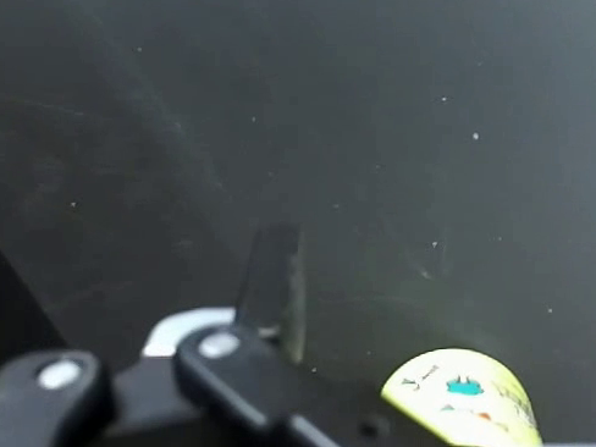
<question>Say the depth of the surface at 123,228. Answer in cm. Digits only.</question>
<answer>47.7</answer>
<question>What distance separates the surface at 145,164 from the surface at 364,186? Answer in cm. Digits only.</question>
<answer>11.2</answer>
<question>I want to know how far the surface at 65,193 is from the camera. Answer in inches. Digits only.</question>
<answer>18.7</answer>
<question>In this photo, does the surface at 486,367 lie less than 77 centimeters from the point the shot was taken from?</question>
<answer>yep</answer>
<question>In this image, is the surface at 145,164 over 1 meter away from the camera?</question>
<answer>nope</answer>
